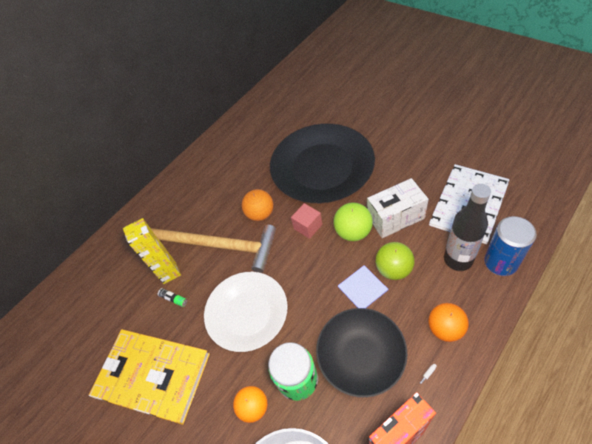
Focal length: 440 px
### What distance separates the plate at (x=322, y=163) from the camera, in millimeters? Number only.
1115

### What distance separates the box at (x=151, y=251) from the camera, in millimeters? Number only.
886

### What distance separates the book at (x=151, y=376) from the camera, in millimeters? Number only.
851

### What distance separates the jar at (x=293, y=371) from the camera, in millimeters? Number only.
731

### What distance separates the point at (x=488, y=192) from the camera, in millimeters? Number only.
728

### What distance separates the point at (x=587, y=261) from the camera, in millimeters? Number only.
1707

